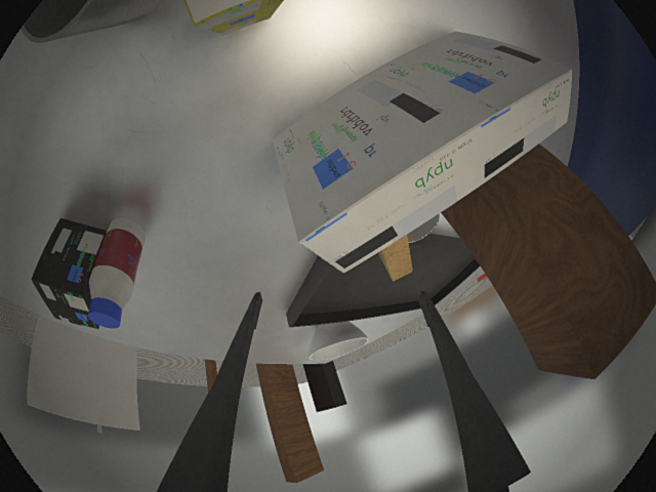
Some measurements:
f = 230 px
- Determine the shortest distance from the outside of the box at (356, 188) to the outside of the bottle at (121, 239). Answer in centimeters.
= 15.4
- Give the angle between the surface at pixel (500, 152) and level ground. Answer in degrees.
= 0
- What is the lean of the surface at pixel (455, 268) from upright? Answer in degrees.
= 89
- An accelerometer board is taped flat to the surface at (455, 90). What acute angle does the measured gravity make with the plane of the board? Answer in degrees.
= 0
